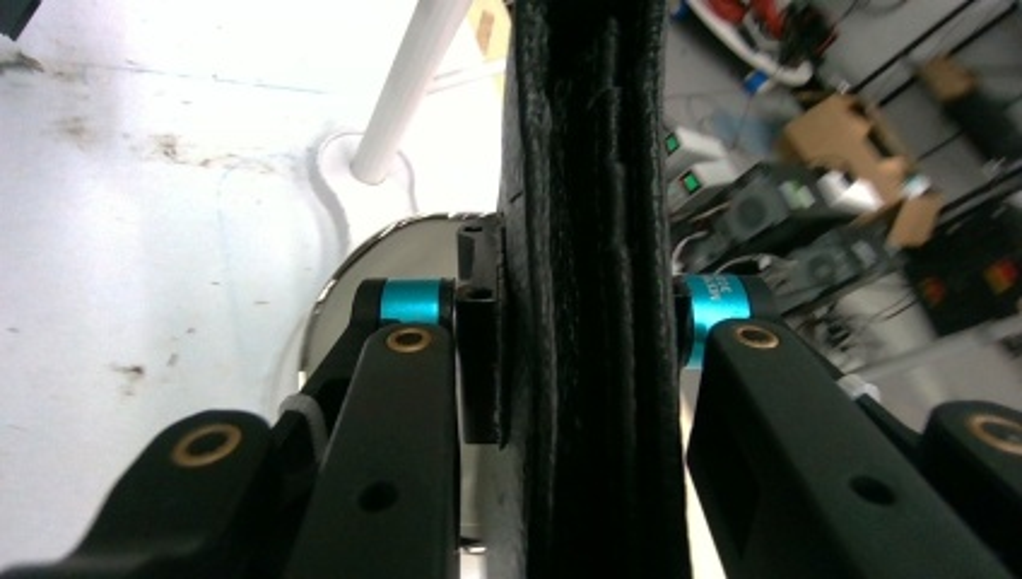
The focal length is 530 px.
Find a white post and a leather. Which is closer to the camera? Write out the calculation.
White post: pixel (430, 25), depth ≈ 22.1 cm
Leather: pixel (584, 481), depth ≈ 7.0 cm
Depths: 7.0 < 22.1
Answer: leather
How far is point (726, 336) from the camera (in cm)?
7.5
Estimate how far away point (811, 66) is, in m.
2.638
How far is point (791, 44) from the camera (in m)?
2.540
